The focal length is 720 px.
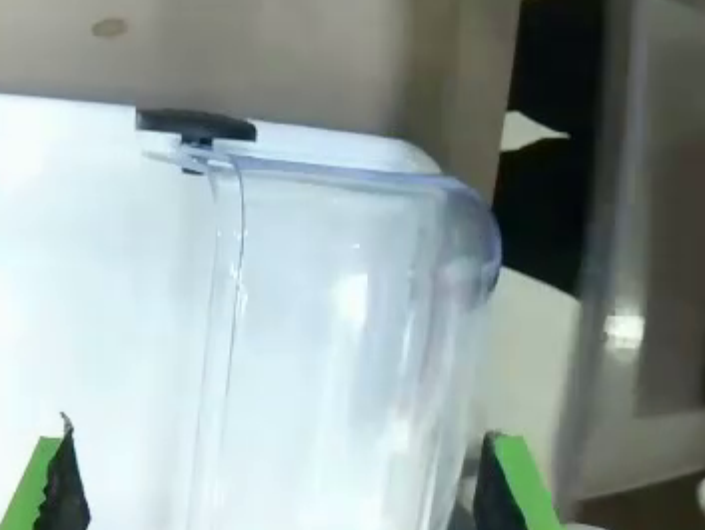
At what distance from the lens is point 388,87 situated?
0.40 meters

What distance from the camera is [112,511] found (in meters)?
0.39

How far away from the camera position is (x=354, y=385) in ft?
1.39

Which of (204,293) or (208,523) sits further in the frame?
(208,523)

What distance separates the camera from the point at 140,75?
34.9cm

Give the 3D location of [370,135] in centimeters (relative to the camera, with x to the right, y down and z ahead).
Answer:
(1.0, -6.9, 38.1)

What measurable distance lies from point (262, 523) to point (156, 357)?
0.13m

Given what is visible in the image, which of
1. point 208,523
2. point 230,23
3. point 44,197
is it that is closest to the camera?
point 44,197

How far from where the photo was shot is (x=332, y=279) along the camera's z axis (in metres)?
0.40

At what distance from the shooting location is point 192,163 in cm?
31.6

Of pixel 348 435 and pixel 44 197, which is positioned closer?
pixel 44 197

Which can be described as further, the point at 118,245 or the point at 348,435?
the point at 348,435

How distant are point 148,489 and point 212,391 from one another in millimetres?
71

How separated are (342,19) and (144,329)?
20.1cm

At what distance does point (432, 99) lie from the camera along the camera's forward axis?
0.41 metres

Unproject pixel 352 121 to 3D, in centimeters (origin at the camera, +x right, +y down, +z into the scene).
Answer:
(0.1, -8.0, 39.8)

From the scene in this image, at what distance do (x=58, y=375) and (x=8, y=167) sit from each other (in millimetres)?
114

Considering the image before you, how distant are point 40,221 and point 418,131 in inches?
8.52

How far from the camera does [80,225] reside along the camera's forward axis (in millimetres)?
345

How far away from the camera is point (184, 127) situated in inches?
12.06

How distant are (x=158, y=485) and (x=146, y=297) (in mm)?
113

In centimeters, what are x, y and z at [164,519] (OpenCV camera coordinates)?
(-10.8, 15.0, 39.8)

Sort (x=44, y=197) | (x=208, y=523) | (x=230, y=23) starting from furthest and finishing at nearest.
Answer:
(x=208, y=523), (x=230, y=23), (x=44, y=197)
